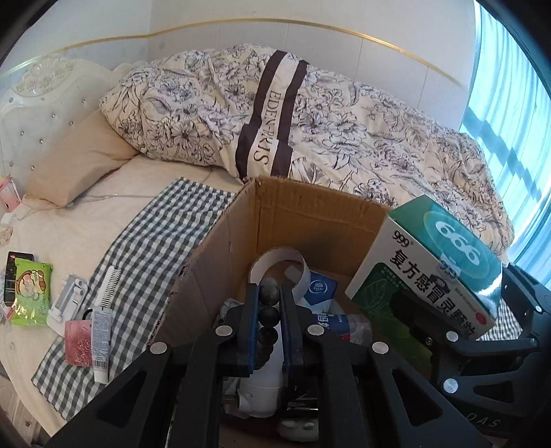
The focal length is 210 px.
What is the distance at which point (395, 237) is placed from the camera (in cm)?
9.9

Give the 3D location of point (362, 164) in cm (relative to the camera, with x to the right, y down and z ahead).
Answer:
(24.2, -18.2, 47.6)

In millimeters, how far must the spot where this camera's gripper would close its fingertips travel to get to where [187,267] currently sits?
64

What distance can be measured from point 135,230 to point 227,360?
363 millimetres

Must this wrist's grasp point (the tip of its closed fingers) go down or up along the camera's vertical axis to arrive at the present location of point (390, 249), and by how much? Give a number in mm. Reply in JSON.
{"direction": "up", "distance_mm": 28}

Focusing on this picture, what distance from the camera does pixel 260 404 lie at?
0.145 m

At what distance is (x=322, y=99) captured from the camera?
55.4cm

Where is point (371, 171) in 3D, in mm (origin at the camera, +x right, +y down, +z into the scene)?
(255, -159, 457)

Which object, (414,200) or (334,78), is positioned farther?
(334,78)

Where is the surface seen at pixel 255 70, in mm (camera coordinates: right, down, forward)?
(-38, -535, 530)

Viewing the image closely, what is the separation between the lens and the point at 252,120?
1.904ft

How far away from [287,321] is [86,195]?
62.6 cm

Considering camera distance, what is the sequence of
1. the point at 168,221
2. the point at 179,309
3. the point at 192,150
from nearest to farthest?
the point at 179,309 < the point at 168,221 < the point at 192,150

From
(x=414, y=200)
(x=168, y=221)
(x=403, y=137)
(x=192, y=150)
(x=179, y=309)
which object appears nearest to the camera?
(x=414, y=200)

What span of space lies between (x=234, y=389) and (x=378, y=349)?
0.157 metres

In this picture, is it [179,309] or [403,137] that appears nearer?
[179,309]

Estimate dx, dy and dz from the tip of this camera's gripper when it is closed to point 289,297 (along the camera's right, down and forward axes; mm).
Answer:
(12, -4, -27)

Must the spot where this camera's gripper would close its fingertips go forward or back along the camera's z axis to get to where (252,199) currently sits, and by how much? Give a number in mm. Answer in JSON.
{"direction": "forward", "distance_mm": 130}

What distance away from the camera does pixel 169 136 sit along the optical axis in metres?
0.463

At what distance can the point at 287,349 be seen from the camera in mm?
72

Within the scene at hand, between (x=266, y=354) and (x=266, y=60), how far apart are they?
0.762 metres

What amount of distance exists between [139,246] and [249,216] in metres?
0.211

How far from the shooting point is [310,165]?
0.429 meters

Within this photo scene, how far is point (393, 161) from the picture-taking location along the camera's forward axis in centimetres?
49.2

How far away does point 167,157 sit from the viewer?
1.740 feet

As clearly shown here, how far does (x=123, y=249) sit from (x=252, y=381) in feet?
0.999

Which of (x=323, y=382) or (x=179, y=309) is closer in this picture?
(x=323, y=382)
